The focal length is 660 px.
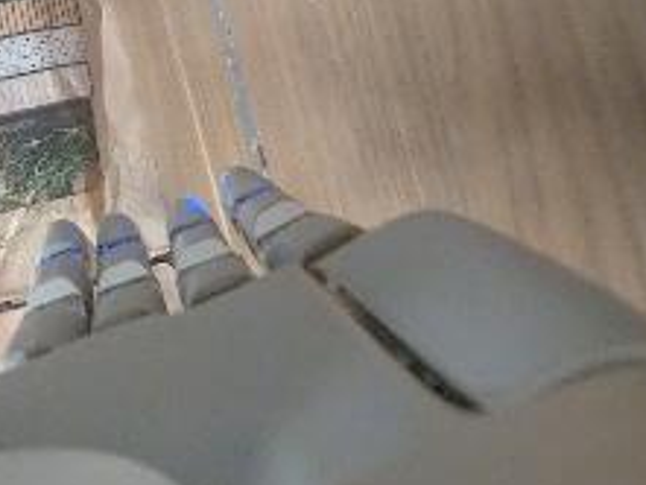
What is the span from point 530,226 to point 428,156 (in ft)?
0.120

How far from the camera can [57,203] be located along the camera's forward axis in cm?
52.0

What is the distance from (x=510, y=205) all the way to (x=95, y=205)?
42.2 cm

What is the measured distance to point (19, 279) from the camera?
0.506 metres

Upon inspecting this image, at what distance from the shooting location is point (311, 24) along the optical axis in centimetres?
23.8

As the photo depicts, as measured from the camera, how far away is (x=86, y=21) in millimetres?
522

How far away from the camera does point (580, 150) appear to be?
0.159 meters

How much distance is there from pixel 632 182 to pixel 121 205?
0.454 meters

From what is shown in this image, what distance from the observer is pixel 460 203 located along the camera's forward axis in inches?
7.88

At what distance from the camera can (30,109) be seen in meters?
0.504

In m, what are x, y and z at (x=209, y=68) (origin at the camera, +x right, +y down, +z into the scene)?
(-0.061, -0.086, 0.350)

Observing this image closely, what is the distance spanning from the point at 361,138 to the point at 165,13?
217 millimetres

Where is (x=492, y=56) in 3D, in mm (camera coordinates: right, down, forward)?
(37, -41, 170)

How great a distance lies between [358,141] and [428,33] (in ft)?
0.186

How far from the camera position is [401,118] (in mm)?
210

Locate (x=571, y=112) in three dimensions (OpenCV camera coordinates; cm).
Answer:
(4.8, -2.6, 15.7)

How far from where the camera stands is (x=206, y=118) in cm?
38.2
